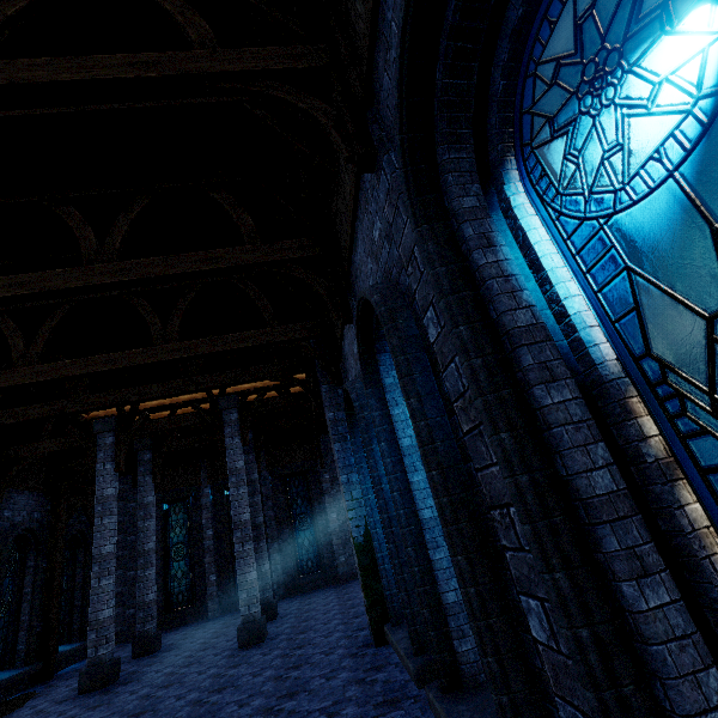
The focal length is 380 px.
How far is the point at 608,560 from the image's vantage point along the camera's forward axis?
1.59m

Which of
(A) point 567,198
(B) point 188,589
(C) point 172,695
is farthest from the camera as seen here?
(B) point 188,589

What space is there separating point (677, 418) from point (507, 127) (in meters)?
1.84

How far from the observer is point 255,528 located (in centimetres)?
1453

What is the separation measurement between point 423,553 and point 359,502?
15.7 ft

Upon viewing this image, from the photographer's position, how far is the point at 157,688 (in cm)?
872

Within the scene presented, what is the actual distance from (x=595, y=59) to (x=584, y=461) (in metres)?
1.80

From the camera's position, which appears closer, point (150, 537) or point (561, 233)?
point (561, 233)

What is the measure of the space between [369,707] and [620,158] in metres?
6.91

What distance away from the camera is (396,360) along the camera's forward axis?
3.39 metres

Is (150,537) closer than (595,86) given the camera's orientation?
No

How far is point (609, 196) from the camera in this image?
1781mm

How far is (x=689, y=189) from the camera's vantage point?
1.45 m

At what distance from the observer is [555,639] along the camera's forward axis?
2.07m

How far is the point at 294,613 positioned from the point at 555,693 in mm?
13920

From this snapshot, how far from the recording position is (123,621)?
16.9m

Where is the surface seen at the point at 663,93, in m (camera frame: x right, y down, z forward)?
(1.16, -1.02, 1.47)

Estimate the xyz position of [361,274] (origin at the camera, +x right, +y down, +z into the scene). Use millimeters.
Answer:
(36, -1181, 5329)

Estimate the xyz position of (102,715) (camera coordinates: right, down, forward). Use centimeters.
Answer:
(-523, 724, 784)

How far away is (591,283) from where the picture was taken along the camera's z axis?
1.98 meters

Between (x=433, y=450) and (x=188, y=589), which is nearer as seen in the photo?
(x=433, y=450)

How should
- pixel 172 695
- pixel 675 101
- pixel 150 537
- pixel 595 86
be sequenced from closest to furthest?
pixel 675 101 < pixel 595 86 < pixel 172 695 < pixel 150 537

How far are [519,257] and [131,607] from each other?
21.9 m
